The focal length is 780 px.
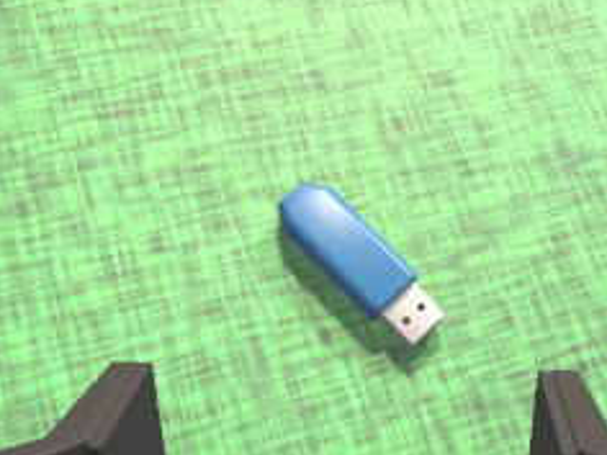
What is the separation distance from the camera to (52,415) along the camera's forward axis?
0.189 m

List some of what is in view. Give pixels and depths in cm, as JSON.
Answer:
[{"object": "USB stick", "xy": [358, 260], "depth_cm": 19.7}]

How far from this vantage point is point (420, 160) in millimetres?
221

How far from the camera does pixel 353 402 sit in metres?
0.193

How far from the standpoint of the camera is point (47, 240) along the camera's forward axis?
207mm

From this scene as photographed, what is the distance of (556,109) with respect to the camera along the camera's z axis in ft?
0.754

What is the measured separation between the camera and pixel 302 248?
0.203m
